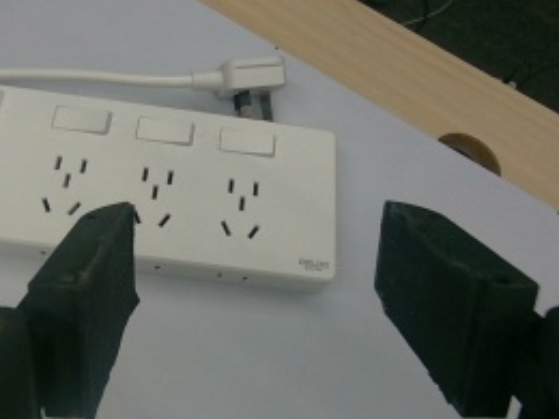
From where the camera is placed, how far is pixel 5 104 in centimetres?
22.9

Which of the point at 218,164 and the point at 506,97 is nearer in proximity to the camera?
the point at 218,164

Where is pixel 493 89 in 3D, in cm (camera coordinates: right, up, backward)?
(15.5, 8.9, -36.7)

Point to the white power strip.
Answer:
[115,192]

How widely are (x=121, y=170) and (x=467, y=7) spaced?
130.4 cm

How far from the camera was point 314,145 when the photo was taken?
259 millimetres

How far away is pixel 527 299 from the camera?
0.075 m

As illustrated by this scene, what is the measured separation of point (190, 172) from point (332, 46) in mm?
174

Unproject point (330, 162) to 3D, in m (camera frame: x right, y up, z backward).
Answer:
(0.026, 0.025, -0.256)

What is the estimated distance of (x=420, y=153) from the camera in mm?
301

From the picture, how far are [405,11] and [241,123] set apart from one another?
113.8 centimetres

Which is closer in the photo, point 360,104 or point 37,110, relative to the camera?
point 37,110

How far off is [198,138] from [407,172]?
5.07 inches

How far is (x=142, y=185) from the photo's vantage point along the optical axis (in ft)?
0.749

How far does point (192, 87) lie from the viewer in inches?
10.35

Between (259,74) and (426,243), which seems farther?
(259,74)

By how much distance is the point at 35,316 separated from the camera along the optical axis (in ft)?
0.214

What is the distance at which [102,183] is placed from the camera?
0.224 metres
